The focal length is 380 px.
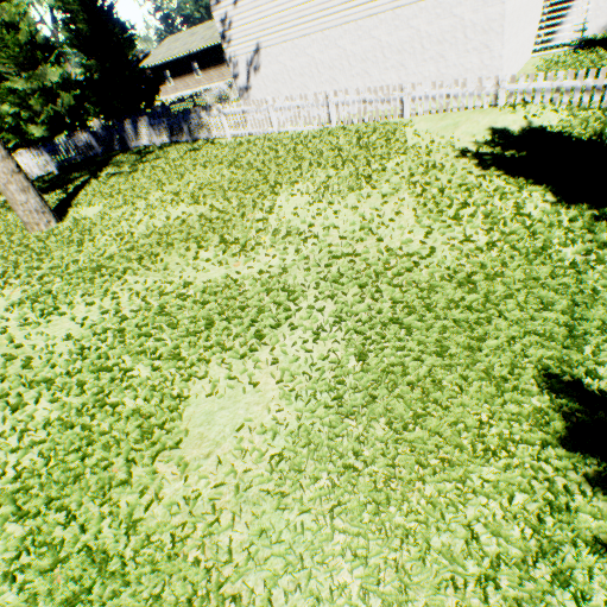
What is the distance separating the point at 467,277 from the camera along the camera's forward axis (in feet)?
15.9

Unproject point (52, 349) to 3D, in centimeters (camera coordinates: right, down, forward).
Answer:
(-346, 66, 540)

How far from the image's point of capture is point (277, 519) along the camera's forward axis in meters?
2.92

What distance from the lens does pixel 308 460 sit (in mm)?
3260

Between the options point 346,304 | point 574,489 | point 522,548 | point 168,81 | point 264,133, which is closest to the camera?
point 522,548

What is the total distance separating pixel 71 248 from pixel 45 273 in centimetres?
119

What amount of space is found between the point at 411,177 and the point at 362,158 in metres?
1.94

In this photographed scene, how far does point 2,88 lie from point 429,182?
106 feet

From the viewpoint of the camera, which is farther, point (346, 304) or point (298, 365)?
point (346, 304)

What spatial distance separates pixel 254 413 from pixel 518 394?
2.50m

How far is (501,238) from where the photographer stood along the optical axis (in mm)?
5458

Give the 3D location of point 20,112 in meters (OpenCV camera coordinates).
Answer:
(-18.83, -12.71, 27.00)

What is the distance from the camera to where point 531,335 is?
390cm

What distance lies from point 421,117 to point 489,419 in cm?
1039

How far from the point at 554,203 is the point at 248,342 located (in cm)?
523

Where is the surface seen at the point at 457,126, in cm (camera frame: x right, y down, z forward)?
(389, -441, 960)

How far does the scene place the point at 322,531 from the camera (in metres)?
2.79

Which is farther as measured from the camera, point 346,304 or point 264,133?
point 264,133

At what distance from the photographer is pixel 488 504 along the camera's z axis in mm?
2714

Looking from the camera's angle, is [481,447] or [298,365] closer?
[481,447]

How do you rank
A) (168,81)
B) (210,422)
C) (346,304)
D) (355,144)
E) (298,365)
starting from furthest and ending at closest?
(168,81) → (355,144) → (346,304) → (298,365) → (210,422)

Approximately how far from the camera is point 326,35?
1332 centimetres

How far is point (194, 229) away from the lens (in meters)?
7.84
